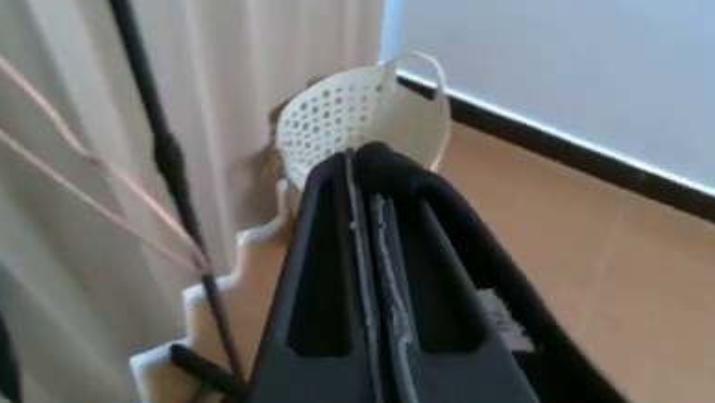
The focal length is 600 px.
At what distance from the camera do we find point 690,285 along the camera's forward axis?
1481 mm

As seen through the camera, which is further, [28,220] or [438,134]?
[438,134]

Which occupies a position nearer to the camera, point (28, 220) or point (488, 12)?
point (28, 220)

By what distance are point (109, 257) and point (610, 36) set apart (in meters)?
1.189

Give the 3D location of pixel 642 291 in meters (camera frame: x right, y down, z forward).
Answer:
(0.670, 0.211, 1.468)

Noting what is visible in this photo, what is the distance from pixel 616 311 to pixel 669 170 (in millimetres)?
421

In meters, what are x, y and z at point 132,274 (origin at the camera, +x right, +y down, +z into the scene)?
(-0.418, 0.135, 1.092)

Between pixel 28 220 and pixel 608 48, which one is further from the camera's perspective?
pixel 608 48

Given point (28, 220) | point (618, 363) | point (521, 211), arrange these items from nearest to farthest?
1. point (28, 220)
2. point (618, 363)
3. point (521, 211)

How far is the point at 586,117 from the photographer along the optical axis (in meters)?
1.610

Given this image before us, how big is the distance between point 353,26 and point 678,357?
1086mm

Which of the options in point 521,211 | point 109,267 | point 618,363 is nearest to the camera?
point 109,267

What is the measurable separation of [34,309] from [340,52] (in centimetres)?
98.9

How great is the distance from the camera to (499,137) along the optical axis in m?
1.754

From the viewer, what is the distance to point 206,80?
3.450ft

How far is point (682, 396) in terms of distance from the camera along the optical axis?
1.317 meters

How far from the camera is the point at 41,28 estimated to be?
65.9 cm

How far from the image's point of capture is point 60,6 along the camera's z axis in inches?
30.24

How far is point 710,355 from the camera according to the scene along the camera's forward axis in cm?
137.4

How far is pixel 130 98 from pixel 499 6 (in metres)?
0.965

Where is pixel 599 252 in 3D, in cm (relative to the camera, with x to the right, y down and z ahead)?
(59.5, 12.4, 152.8)

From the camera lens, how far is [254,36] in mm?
1132

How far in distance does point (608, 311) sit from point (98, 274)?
3.657 feet
